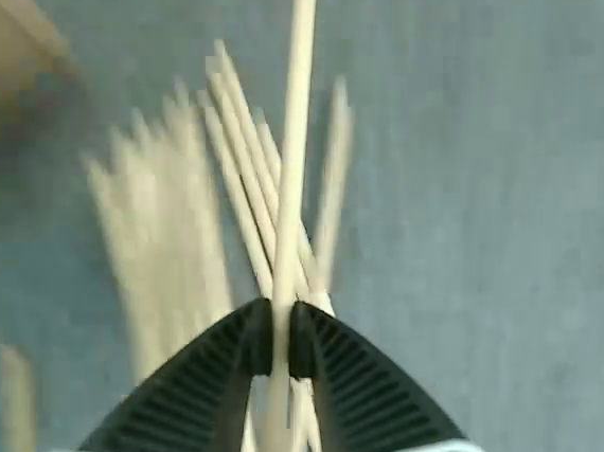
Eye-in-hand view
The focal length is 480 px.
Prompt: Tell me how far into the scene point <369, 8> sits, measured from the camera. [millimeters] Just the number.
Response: 213

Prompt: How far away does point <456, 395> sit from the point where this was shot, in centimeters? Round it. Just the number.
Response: 19

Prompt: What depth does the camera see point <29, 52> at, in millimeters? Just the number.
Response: 172

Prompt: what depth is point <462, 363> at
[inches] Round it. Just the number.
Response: 7

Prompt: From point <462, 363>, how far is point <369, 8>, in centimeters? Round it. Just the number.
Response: 16

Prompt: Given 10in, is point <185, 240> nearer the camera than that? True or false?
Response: true

